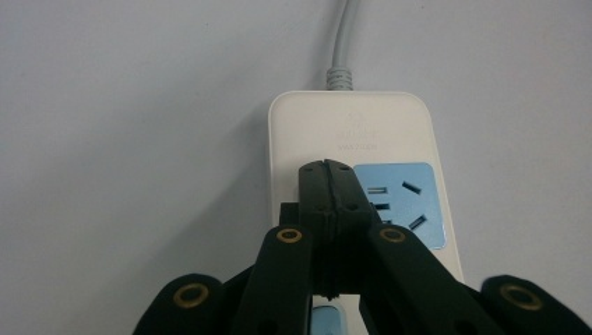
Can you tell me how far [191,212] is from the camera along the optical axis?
0.134 meters

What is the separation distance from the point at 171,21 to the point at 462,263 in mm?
191

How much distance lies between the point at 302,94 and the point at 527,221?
0.134 meters

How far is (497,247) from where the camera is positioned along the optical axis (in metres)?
0.150

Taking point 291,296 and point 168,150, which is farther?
point 168,150

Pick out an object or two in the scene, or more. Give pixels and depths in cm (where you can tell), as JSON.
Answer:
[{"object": "cord", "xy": [342, 42]}, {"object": "strip", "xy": [356, 131], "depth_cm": 12.5}, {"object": "blue socket", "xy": [405, 203], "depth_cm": 11.9}]

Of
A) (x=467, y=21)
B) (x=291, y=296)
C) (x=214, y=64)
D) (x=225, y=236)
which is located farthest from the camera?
(x=467, y=21)

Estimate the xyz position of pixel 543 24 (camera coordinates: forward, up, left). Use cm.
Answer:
(19.4, 9.2, -15.9)

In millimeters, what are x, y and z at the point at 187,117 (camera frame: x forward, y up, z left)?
(146, 24, 52)

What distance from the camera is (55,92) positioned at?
0.460 ft

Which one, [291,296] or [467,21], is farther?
[467,21]

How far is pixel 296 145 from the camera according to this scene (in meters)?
0.121

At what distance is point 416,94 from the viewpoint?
6.59 inches

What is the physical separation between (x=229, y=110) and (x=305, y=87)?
4.1 centimetres

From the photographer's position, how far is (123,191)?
0.133m

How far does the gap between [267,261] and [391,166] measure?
0.076 meters

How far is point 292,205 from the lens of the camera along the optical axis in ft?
0.296

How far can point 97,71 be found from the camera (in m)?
0.146
